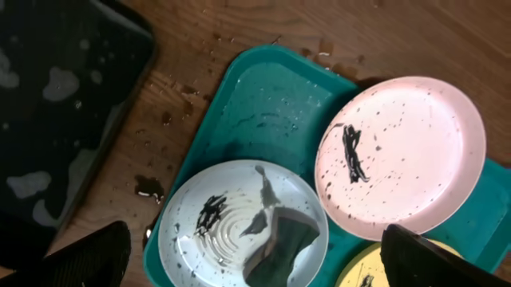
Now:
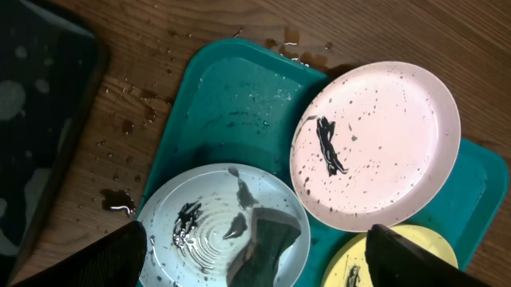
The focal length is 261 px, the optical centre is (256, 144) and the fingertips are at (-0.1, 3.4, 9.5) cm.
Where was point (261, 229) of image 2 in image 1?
[281, 226]
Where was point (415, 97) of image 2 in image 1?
[441, 114]
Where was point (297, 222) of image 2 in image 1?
[316, 224]
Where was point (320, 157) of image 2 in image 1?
[344, 163]
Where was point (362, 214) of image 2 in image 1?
[380, 223]
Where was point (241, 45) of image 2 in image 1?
[280, 51]
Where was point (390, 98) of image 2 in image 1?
[416, 112]
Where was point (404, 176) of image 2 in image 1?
[424, 190]
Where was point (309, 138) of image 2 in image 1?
[334, 144]
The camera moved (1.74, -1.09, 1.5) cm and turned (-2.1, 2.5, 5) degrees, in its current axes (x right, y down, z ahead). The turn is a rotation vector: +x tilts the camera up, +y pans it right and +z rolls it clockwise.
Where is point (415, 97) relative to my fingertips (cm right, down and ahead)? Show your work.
In image 1: (441, 114)
Lens distortion: small
Corrected for the turn = (441, 114) rotated by (2.1, -2.5, -5) degrees = (422, 90)
Disparity in x = 422 - 415 = 7 px, too small to triangulate
Depth ~ 26.4 cm
Right of the camera ~ 16.3 cm
Down from the camera ~ -4.8 cm
Offset = (right, down, depth) - fingertips = (16.3, -4.8, 26.4) - (-0.1, 3.4, 9.5) = (16.4, -8.2, 16.9) cm
Would closing now pinch that exact spot? no
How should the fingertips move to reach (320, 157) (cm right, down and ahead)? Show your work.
In image 1: (344, 163)
Lens distortion: small, but the parallax is too slight for a reliable depth
Depth ~ 28.4 cm
Right of the camera = (x - centre x) * depth / focal length = (320 - 256) * 28.4 / 261 = 7.0 cm
Down from the camera = (y - centre y) * depth / focal length = (157 - 144) * 28.4 / 261 = 1.4 cm
Offset = (right, down, depth) - fingertips = (7.0, 1.4, 28.4) - (-0.1, 3.4, 9.5) = (7.1, -2.0, 18.9) cm
Would closing now pinch that exact spot? no
